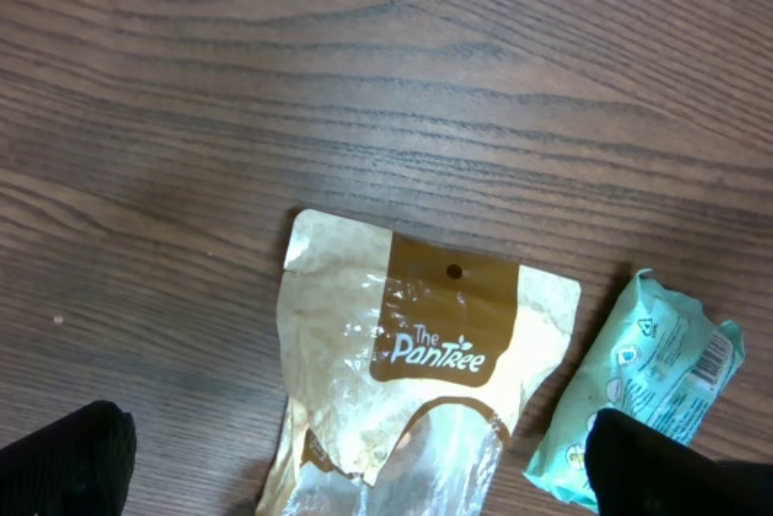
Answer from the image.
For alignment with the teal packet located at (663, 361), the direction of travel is right.
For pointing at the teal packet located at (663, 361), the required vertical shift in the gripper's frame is down.
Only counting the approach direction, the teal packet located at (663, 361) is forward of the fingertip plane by 11.9 centimeters.
